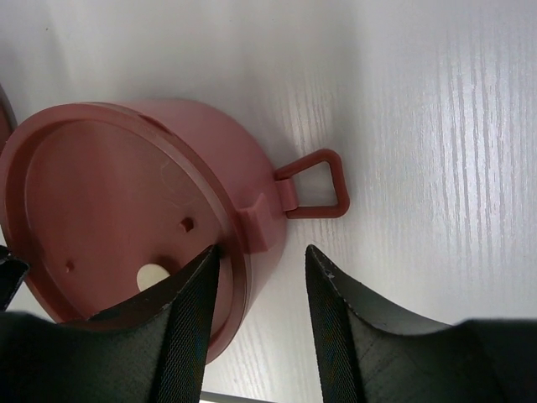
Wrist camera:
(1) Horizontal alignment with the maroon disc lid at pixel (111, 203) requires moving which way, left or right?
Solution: left
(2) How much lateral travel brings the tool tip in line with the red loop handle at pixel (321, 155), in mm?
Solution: right 33
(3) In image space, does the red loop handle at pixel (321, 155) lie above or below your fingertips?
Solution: above
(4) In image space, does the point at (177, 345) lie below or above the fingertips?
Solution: below
